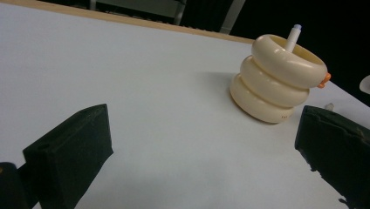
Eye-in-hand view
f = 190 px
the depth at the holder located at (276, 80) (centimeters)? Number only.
23.9
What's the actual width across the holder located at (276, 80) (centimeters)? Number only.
9.5
